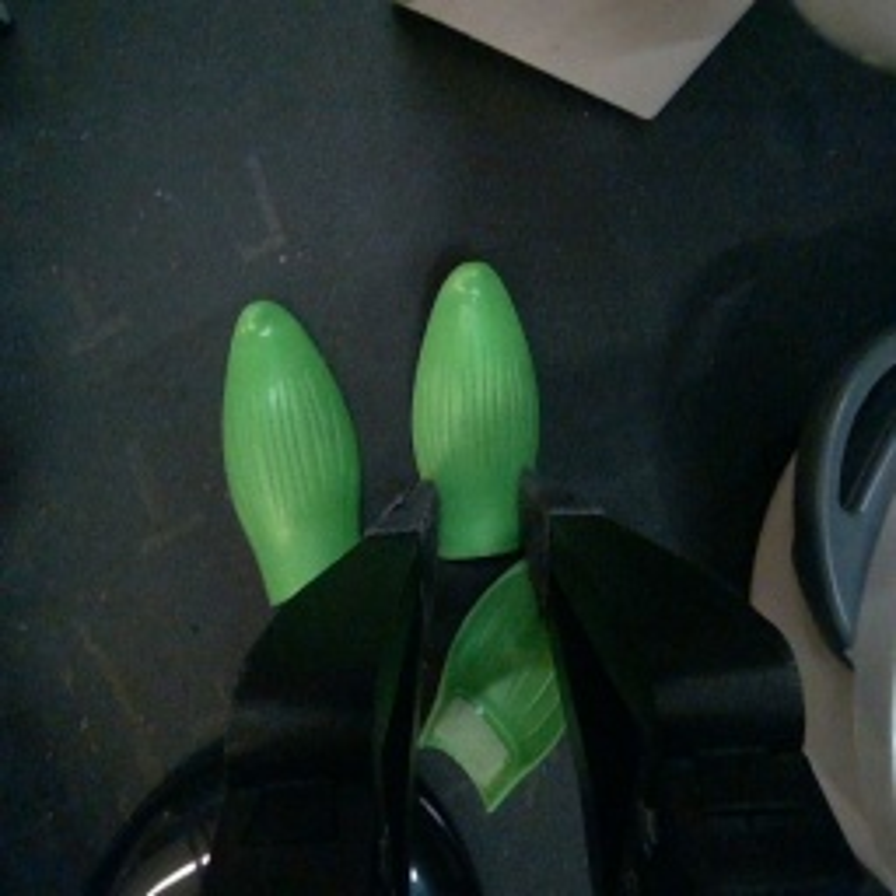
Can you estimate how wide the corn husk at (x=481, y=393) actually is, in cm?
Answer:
around 3.0 centimetres
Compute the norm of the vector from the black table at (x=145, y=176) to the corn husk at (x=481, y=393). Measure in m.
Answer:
around 0.094 metres
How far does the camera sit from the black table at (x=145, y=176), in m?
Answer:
around 0.138 metres
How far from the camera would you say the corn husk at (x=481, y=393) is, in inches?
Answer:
around 5.2 inches
